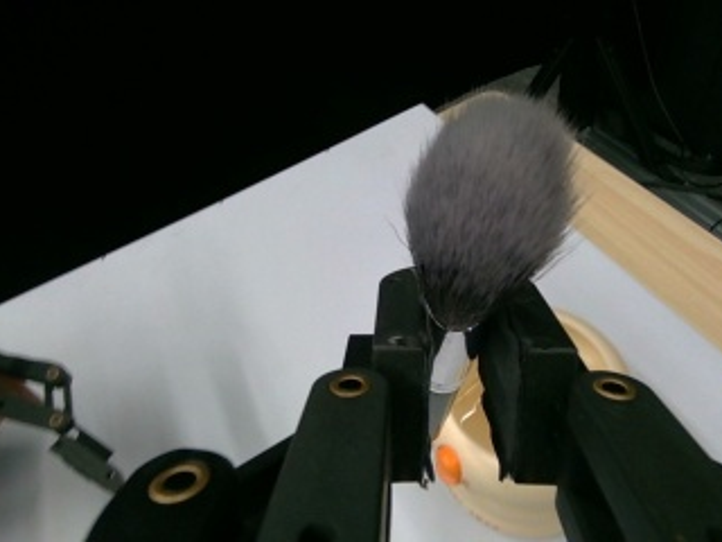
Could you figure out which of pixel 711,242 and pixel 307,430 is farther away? Pixel 711,242 is further away.
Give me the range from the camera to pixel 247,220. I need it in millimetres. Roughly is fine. 500 millimeters or so.
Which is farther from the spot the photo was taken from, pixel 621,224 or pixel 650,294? It would be pixel 621,224.
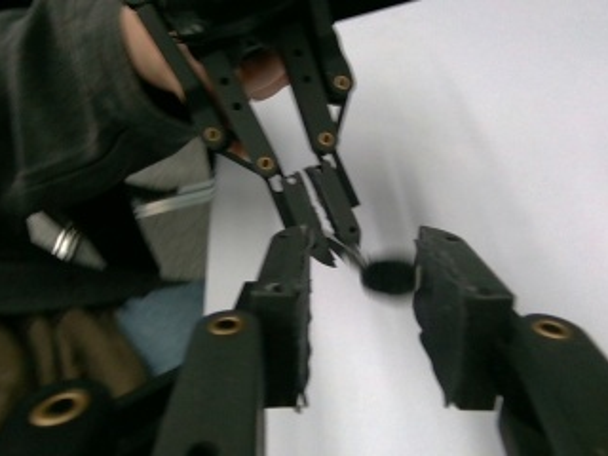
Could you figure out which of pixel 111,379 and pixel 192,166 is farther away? Pixel 192,166 is further away.
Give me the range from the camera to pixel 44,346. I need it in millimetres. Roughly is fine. 330 millimeters or so.
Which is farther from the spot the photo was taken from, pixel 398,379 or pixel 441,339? It would be pixel 398,379.
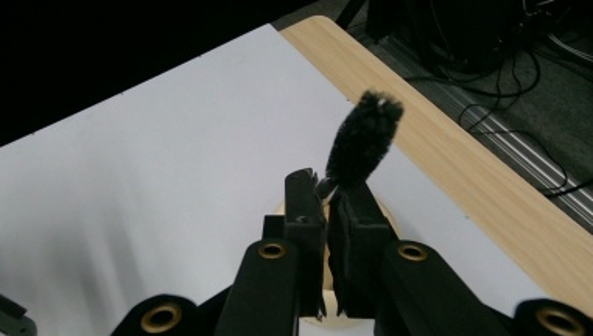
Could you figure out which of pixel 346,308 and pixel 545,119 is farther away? Pixel 545,119 is further away.
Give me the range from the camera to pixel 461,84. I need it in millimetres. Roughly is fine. 1396 millimeters or so.
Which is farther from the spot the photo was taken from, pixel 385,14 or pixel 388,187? It would be pixel 385,14.
